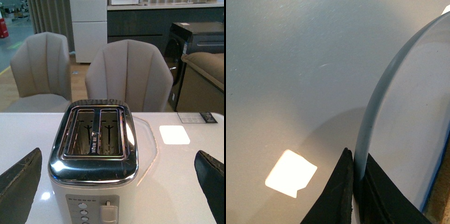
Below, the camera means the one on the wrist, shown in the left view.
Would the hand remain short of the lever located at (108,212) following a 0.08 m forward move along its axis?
Yep
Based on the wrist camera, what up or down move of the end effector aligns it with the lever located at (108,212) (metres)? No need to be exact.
0.22 down
